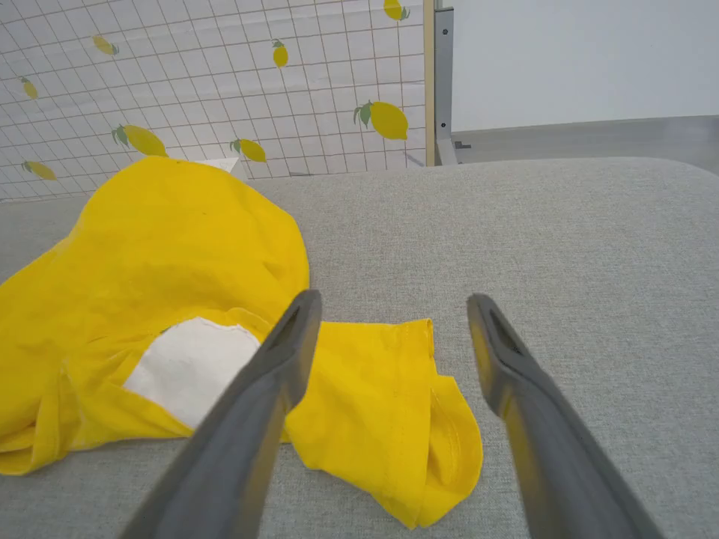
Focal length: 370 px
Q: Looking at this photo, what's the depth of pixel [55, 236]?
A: 367 mm
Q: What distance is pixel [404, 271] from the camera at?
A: 266 mm
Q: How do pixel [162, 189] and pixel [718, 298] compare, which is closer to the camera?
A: pixel [718, 298]
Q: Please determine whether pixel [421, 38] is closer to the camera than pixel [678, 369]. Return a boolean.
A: false
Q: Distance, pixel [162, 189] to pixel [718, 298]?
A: 413 mm
